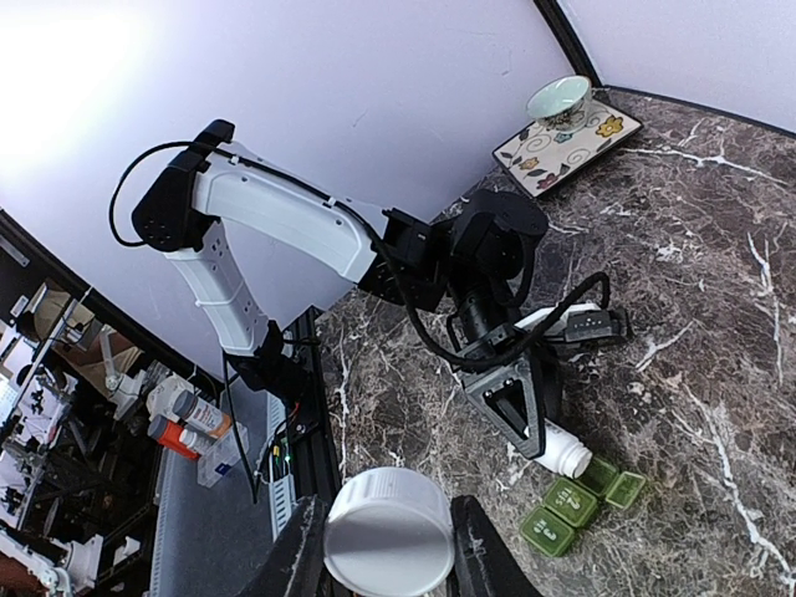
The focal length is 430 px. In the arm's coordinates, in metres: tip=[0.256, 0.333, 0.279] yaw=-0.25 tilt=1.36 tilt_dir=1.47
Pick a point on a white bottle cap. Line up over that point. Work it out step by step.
White bottle cap: at (388, 534)
Spot straight below the gripper: (387, 515)
Error right in the picture ≈ 0.009 m
Error up in the picture ≈ -0.010 m
Picture right, in the arm's axes = (cos(yaw), sin(yaw)) = (cos(-0.25), sin(-0.25)) = (0.969, -0.247)
Picture up, in the arm's axes = (-sin(yaw), cos(yaw)) = (0.247, 0.969)
Move = error right × picture right + error up × picture up = 0.009 × (0.969, -0.247) + (-0.010) × (0.247, 0.969) = (0.006, -0.012) m
New position = tip + move = (0.256, 0.333) + (0.006, -0.012) = (0.262, 0.321) m
Length of the move = √(0.006² + (-0.012)²) = 0.013 m
Lined up before the move (within 0.02 m)? 0.013 < 0.02, so yes
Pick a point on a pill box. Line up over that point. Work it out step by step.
Pill box: at (583, 499)
Spot straight below the gripper: (387, 515)
Error right in the picture ≈ 0.004 m
Error up in the picture ≈ 0.075 m
Picture right, in the arm's axes = (cos(yaw), sin(yaw)) = (cos(-0.25), sin(-0.25)) = (0.969, -0.247)
Picture up, in the arm's axes = (-sin(yaw), cos(yaw)) = (0.247, 0.969)
Move = error right × picture right + error up × picture up = 0.004 × (0.969, -0.247) + 0.075 × (0.247, 0.969) = (0.022, 0.072) m
New position = tip + move = (0.256, 0.333) + (0.022, 0.072) = (0.278, 0.405) m
Length of the move = √(0.022² + 0.072²) = 0.075 m
Lined up before the move (within 0.02 m)? 0.075 ≥ 0.02, so no
